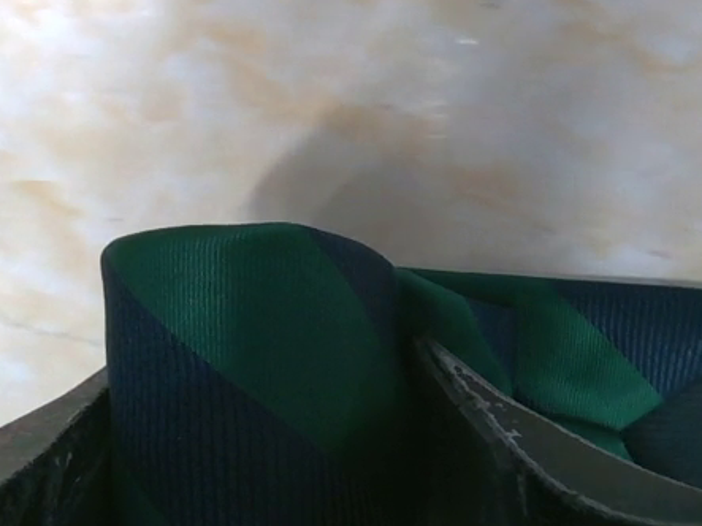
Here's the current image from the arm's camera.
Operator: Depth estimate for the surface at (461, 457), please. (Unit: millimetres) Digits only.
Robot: 107
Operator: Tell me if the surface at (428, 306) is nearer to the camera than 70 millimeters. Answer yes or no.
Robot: No
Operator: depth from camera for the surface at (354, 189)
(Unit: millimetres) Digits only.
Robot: 162
